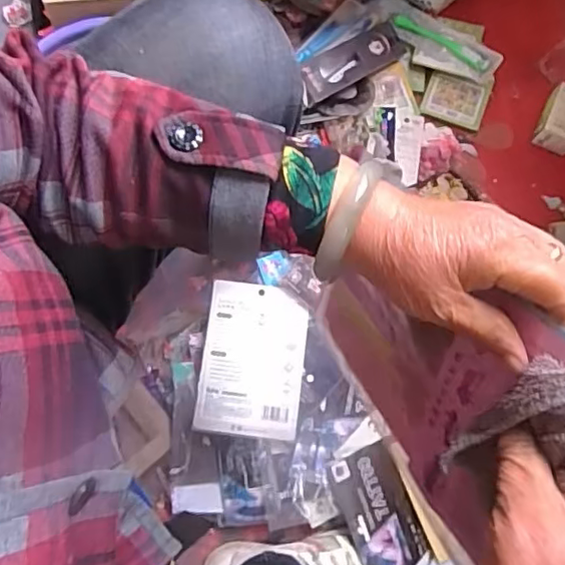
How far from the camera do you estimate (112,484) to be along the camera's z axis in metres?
0.316

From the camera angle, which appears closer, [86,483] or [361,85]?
[86,483]

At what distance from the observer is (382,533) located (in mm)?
730

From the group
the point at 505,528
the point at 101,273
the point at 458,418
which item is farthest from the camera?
the point at 101,273

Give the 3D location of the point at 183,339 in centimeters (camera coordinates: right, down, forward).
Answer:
(-13.3, 6.9, 79.3)

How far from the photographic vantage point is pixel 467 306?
0.293 meters

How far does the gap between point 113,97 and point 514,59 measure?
75.3 centimetres

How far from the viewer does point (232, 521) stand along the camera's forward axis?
2.496ft

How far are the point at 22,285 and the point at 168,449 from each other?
52.9cm

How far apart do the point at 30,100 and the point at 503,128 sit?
745 millimetres

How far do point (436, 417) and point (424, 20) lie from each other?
68.3 centimetres

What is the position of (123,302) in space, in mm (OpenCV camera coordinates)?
(-136, 13, 502)

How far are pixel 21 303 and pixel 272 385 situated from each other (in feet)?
1.596

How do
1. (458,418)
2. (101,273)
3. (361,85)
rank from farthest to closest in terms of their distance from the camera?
(361,85) → (101,273) → (458,418)

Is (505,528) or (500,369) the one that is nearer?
(505,528)

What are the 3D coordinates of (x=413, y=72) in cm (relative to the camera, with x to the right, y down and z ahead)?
(19.9, -32.4, 85.2)

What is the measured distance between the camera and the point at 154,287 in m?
0.820

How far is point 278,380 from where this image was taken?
728mm

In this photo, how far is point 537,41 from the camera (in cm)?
86.0

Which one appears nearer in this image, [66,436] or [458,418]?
[66,436]

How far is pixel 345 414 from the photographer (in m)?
0.738

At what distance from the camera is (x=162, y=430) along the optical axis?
0.768 m

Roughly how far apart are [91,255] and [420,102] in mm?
607
